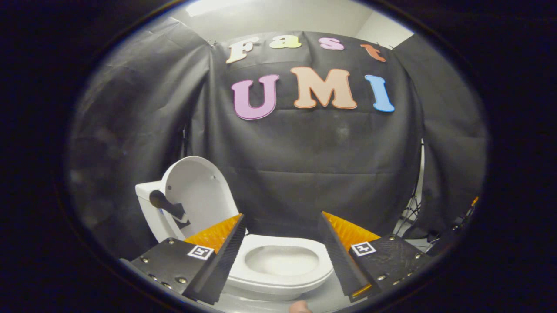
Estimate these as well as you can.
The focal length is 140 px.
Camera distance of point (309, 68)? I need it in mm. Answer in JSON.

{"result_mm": 684}

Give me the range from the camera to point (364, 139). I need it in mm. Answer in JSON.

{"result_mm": 682}

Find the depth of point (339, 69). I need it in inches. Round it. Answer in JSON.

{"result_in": 26}

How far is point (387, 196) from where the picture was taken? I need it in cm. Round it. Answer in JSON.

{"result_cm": 67}

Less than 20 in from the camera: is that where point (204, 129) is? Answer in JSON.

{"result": false}

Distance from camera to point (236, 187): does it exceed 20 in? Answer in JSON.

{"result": true}

